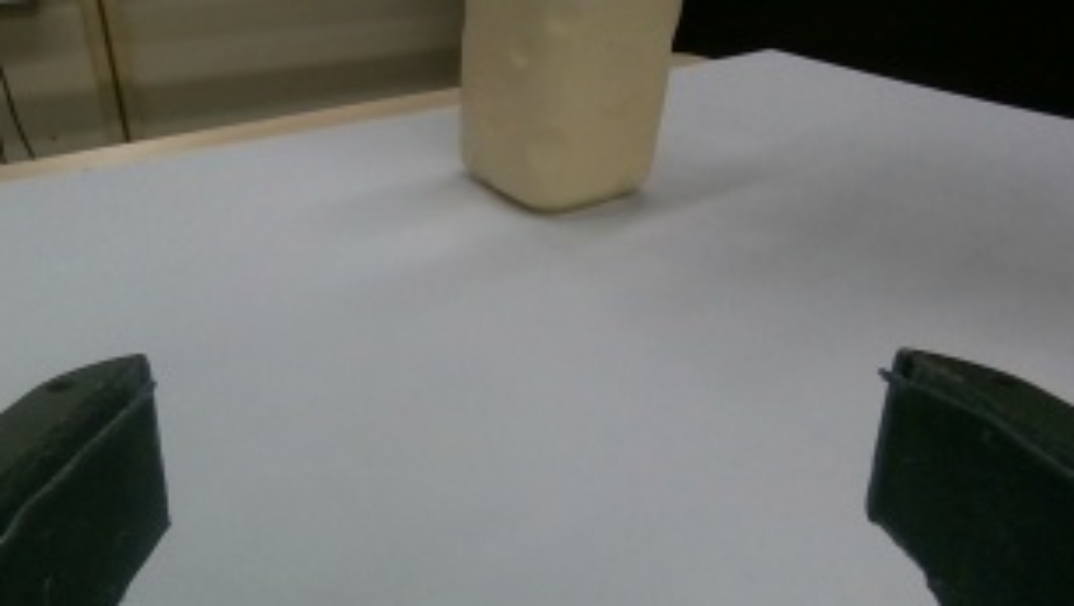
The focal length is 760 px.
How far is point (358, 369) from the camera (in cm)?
26.3
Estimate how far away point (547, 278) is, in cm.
32.0
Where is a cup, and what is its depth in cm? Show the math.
Pixel: (568, 71)
Endpoints: (465, 74), (664, 83)
Size in the image = sqrt((664 - 465)^2 + (83 - 74)^2) = 199 px
True size ≈ 9.4 cm
Depth = focal length * true size / size in the image = 760 * 9.4 / 199 = 35.9 cm
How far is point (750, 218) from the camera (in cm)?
37.8
